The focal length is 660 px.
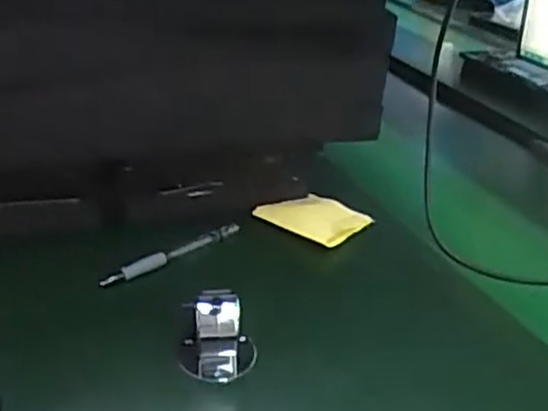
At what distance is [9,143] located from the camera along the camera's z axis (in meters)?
0.474

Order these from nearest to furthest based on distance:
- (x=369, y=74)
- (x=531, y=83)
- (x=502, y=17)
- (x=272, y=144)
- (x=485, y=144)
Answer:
1. (x=369, y=74)
2. (x=272, y=144)
3. (x=485, y=144)
4. (x=531, y=83)
5. (x=502, y=17)

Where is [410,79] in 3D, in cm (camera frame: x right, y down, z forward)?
(24.8, -22.8, 119.3)

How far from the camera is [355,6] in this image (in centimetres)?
46.3

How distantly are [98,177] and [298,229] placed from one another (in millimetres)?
181

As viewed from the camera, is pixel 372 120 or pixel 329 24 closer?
pixel 329 24

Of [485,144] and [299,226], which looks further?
[485,144]

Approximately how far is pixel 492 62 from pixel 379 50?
0.859 meters

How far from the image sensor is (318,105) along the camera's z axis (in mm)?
555

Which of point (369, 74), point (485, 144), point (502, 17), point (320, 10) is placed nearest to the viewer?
point (320, 10)

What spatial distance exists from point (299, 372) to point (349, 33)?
250mm

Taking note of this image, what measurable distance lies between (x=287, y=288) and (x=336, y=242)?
0.211ft

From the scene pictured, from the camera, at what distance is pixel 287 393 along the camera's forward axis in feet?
1.554

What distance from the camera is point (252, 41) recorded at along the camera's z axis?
1.602 feet

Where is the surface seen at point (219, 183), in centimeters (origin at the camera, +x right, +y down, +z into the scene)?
(-5.2, -2.1, 62.8)

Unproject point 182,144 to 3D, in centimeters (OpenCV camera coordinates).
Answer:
(-7.4, -5.0, 54.3)

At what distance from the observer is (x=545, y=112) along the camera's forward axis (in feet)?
3.560

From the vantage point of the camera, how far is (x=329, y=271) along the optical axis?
58.4 cm

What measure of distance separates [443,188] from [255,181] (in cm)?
25.7

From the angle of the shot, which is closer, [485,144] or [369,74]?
[369,74]

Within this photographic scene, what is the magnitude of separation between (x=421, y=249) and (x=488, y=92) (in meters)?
0.699

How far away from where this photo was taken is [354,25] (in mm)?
475

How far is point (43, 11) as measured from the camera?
0.439 m
